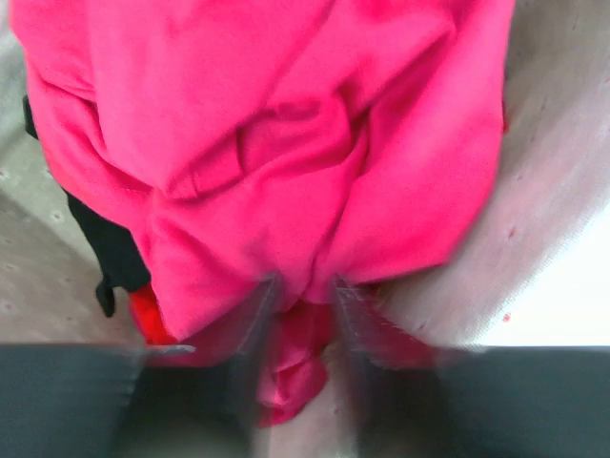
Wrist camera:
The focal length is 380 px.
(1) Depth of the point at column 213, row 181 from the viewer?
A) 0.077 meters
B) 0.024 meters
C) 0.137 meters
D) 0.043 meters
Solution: C
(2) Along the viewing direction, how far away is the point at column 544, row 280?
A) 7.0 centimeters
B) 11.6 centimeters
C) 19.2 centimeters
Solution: B
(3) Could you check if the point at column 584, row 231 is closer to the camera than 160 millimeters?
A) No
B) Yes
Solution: B
